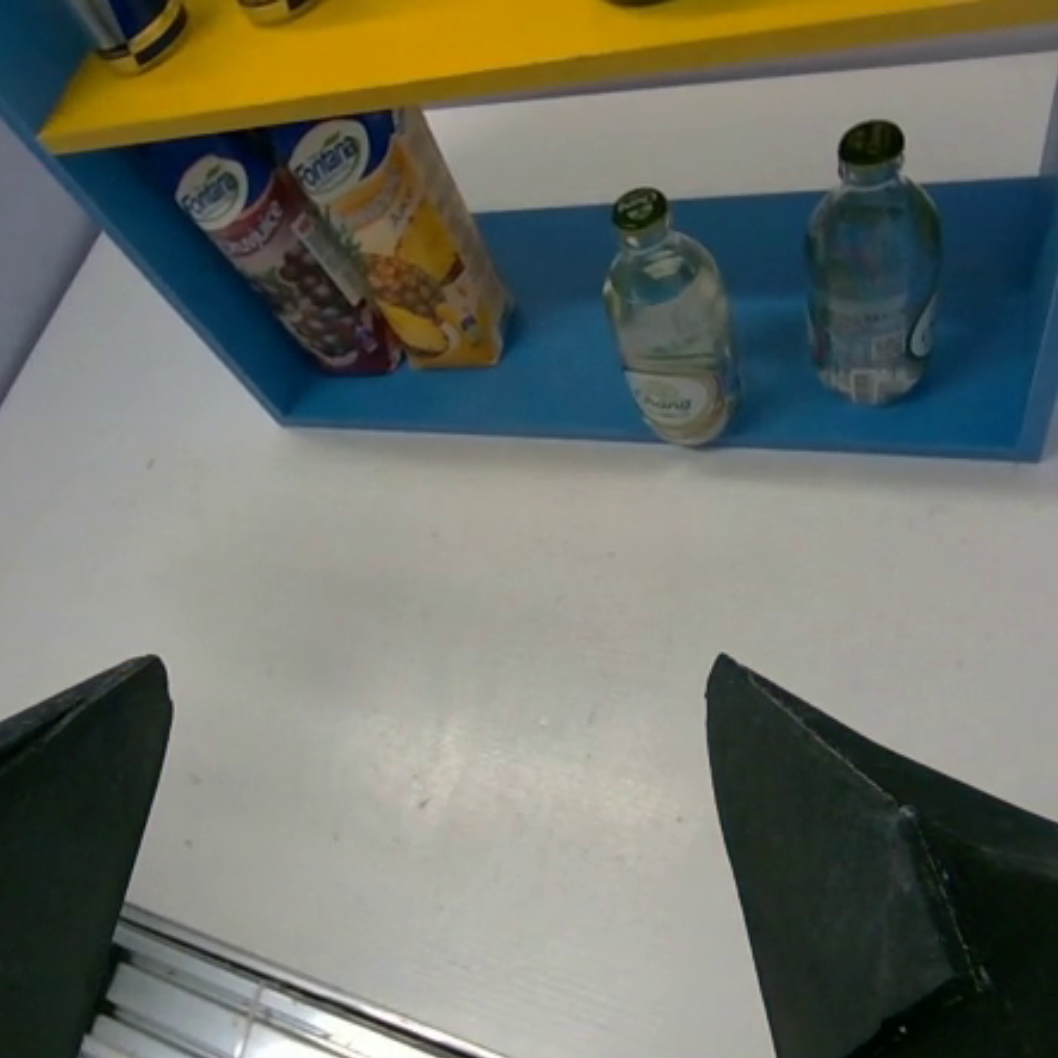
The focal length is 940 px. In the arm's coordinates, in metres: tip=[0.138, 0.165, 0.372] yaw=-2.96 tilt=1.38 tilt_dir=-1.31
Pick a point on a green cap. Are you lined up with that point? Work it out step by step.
Green cap: pixel (641, 208)
Spot straight below the gripper: (736, 941)
Gap right in the image ≈ 0.017 m (as if seen from straight overhead; perspective puts the point's pixel left of the landing spot)
Gap up in the image ≈ 0.305 m
Image right, in the arm's axes = (cos(yaw), sin(yaw)) = (cos(-2.96), sin(-2.96)) = (-0.984, -0.181)
Image up, in the arm's axes = (-sin(yaw), cos(yaw)) = (0.181, -0.984)
Move = gap right · image right + gap up · image up = 0.017 · (-0.984, -0.181) + 0.305 · (0.181, -0.984) = (0.038, -0.303) m
Target = tip + move = (0.138, 0.165) + (0.038, -0.303) = (0.176, -0.138) m
Distance to move = √(0.038² + (-0.303)²) = 0.305 m
Lined up (within 0.02 m)? 0.305 ≥ 0.02, so no
